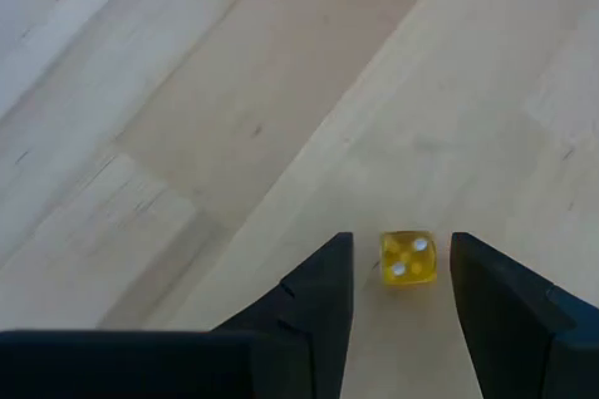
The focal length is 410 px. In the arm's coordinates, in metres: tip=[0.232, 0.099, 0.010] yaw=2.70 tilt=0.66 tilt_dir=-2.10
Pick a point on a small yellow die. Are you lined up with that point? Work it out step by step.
Small yellow die: at (406, 259)
Going straight down, the gripper lands at: (395, 253)
Offset right in the image ≈ 0.003 m
Offset up in the image ≈ -0.001 m
Image right, in the arm's axes = (cos(yaw), sin(yaw)) = (cos(2.70), sin(2.70)) = (-0.904, 0.427)
Image up, in the arm's axes = (-sin(yaw), cos(yaw)) = (-0.427, -0.904)
Move = offset right · image right + offset up · image up = 0.003 · (-0.904, 0.427) + (-0.001) · (-0.427, -0.904) = (-0.002, 0.002) m
New position = tip + move = (0.232, 0.099) + (-0.002, 0.002) = (0.230, 0.101) m
Distance to move = √((-0.002)² + 0.002²) = 0.003 m
Lined up (within 0.02 m)? 0.003 < 0.02, so yes
